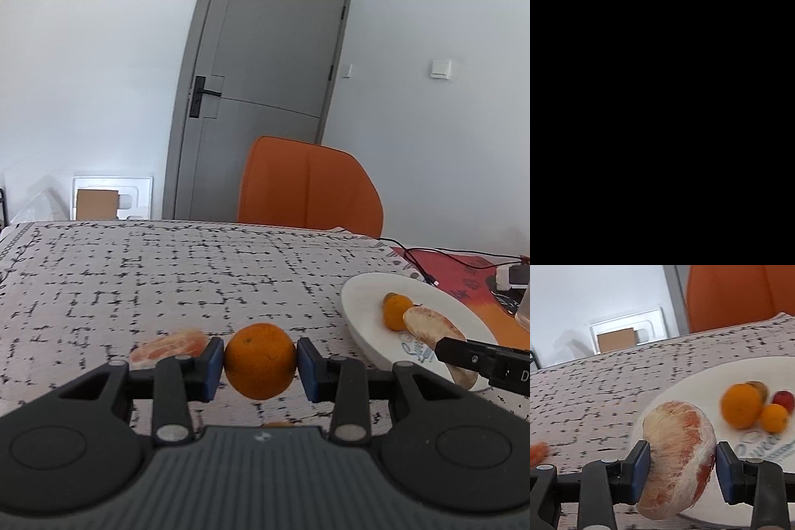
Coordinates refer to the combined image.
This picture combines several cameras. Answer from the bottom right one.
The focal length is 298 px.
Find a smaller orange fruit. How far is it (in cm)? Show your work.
Position in the image: (774, 418)
Edge pixels: (768, 432), (779, 404)
Size in pixels = √((779 − 768)² + (432 − 404)²) = 30 px
Physical size ≈ 2.5 cm
Depth = focal length × physical size ÷ size in pixels = 298 × 2.5 ÷ 30 = 24.8 cm
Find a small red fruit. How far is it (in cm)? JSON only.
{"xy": [783, 399], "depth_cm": 25.8}
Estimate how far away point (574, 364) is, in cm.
54.9
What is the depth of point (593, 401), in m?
0.384
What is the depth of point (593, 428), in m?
0.328
